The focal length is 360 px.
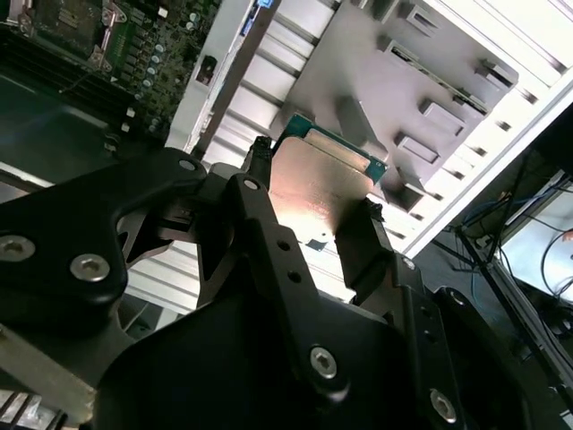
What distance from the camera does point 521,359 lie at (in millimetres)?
1960

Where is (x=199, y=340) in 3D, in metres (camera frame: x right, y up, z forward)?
(-0.015, -0.023, 0.063)

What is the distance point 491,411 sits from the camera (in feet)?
0.28

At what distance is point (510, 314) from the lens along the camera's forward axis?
1.06 meters

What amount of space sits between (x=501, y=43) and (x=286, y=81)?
0.24m

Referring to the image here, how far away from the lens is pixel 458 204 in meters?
0.50

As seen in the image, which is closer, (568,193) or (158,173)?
(158,173)

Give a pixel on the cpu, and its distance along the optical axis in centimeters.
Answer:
(330, 169), 14.0 centimeters

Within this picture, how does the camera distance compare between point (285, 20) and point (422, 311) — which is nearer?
point (422, 311)

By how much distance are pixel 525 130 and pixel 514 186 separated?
1.04 meters

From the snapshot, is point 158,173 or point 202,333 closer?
point 202,333

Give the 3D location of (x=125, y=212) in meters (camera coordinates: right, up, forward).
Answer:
(-0.036, 0.000, 0.080)

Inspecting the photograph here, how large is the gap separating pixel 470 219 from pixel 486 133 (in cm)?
107.1

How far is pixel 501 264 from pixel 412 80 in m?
1.06

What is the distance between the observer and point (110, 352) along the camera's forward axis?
0.204ft

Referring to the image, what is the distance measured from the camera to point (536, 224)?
1.36m

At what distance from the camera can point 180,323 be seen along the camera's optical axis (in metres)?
0.07

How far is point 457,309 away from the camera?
0.11 meters
